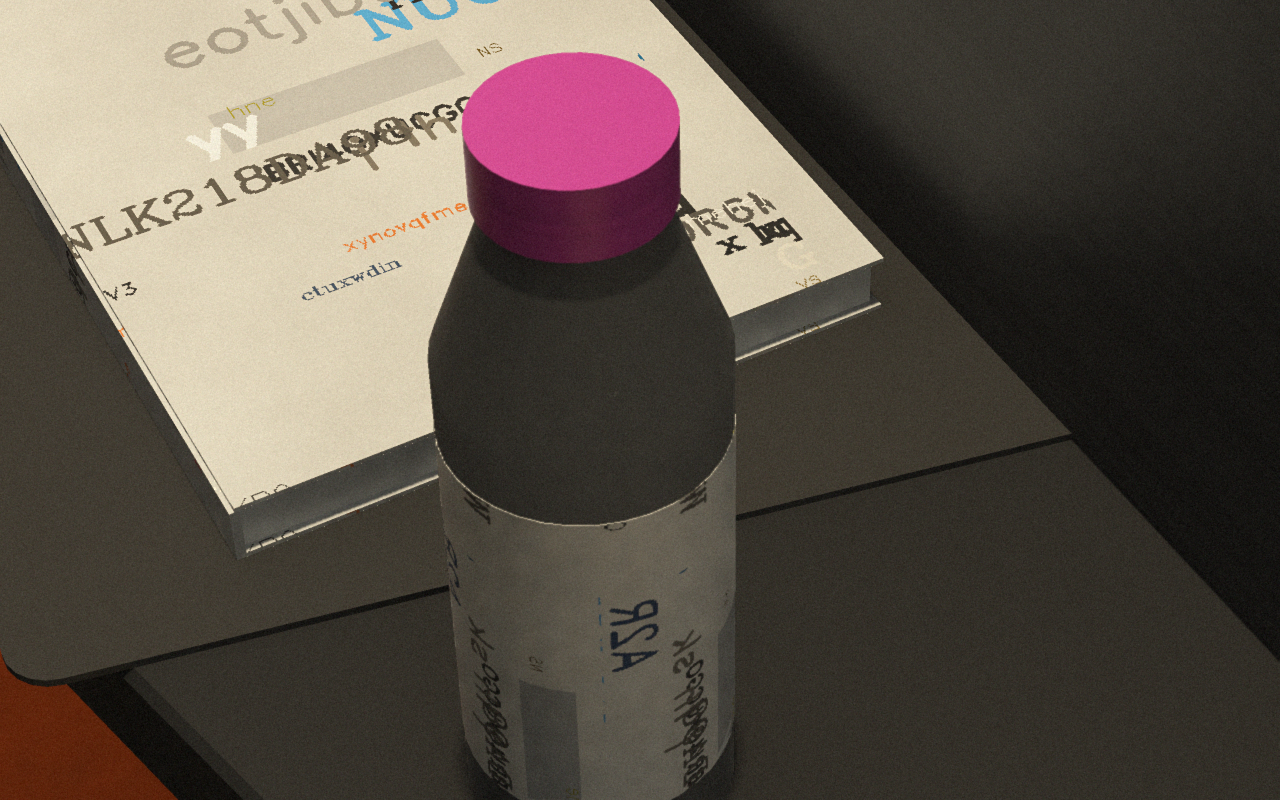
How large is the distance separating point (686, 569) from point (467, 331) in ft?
0.174

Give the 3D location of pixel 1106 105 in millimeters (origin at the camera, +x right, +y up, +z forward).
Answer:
(80, 50, 492)

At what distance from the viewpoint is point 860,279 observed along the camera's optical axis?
1.861 feet

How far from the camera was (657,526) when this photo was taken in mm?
423

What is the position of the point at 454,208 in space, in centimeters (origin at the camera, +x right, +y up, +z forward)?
(-3.7, 3.8, 57.6)

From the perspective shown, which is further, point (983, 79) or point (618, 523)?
point (983, 79)

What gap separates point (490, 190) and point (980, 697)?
0.524 feet

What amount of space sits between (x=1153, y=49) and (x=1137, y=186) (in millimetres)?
29

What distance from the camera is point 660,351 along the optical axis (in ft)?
1.334

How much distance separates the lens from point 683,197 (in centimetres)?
57.7

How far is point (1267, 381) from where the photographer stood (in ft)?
1.568

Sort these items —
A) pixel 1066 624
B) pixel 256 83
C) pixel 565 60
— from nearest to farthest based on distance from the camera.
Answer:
1. pixel 565 60
2. pixel 1066 624
3. pixel 256 83

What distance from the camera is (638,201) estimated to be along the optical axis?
0.390m

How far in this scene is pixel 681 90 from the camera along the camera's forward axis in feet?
1.974

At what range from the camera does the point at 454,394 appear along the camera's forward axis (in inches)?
16.35

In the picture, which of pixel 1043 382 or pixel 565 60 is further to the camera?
pixel 1043 382

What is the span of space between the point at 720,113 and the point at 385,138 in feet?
0.227

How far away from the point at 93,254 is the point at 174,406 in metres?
0.048

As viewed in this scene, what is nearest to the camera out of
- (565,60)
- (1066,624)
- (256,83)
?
(565,60)

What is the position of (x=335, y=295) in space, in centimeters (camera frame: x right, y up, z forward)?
(-5.9, 2.0, 55.9)

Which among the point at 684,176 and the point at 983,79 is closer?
the point at 983,79

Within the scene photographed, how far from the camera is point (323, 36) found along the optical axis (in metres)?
0.617
